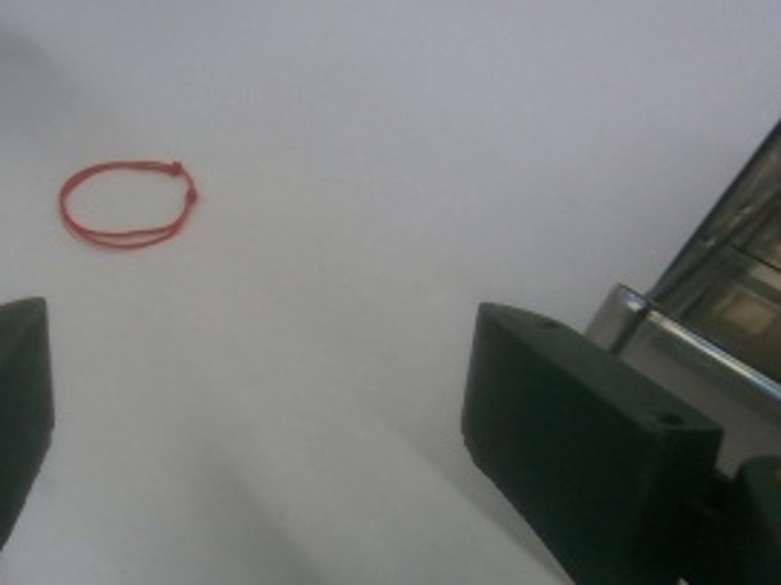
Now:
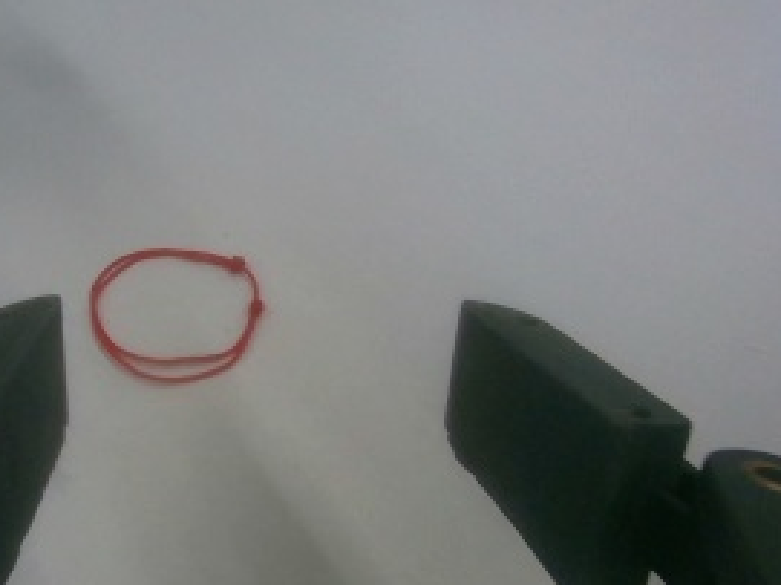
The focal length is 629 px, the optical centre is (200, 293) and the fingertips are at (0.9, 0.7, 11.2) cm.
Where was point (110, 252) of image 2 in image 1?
[72, 167]
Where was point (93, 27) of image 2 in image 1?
[52, 11]
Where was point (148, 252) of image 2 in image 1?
[103, 165]
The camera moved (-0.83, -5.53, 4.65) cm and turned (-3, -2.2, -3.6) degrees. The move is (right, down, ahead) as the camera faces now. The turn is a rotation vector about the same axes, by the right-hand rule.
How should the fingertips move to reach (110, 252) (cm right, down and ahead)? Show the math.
Same point in image 1: (72, 167)
Lens distortion: small
With the camera's turn undone = (72, 167) rotated by (3, 2.2, 3.6) degrees = (105, 126)
Parallax in y = 126 - 252 = -126 px
Pixels from centre = 126 - 293 = -167 px
Depth = (focal length * move down - pixels from centre * move ahead) / parallax = (629 * (-5.53) - (-167) * 4.65) / (-126) = (-3478.37 - (-776.55)) / (-126) = -2701.82 / (-126) = 21.4 cm
Right of the camera = (x - centre x) * depth / focal length = (110 - 200) * 21.4 / 629 = -3.1 cm
Down from the camera = (y - centre y) * depth / focal length = (252 - 293) * 21.4 / 629 = -1.4 cm
From the fingertips = (right, down, depth) - fingertips = (-3.1, -1.4, 21.4) - (0.9, 0.7, 11.2) = (-4.0, -2.1, 10.2) cm
If I closed now, would that point be between the fingertips? no
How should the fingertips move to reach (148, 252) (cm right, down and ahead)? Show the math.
Same point in image 1: (103, 165)
Lens distortion: small
With the camera's turn undone = (103, 165) rotated by (3, 2.2, 3.6) degrees = (136, 126)
Parallax in y = 126 - 252 = -126 px
Pixels from centre = 126 - 293 = -167 px
Depth = (focal length * move down - pixels from centre * move ahead) / parallax = (629 * (-5.53) - (-167) * 4.65) / (-126) = (-3478.37 - (-776.55)) / (-126) = -2701.82 / (-126) = 21.4 cm
Right of the camera = (x - centre x) * depth / focal length = (148 - 200) * 21.4 / 629 = -1.8 cm
Down from the camera = (y - centre y) * depth / focal length = (252 - 293) * 21.4 / 629 = -1.4 cm
From the fingertips = (right, down, depth) - fingertips = (-1.8, -1.4, 21.4) - (0.9, 0.7, 11.2) = (-2.7, -2.1, 10.2) cm
If I closed now, would that point be between the fingertips? no
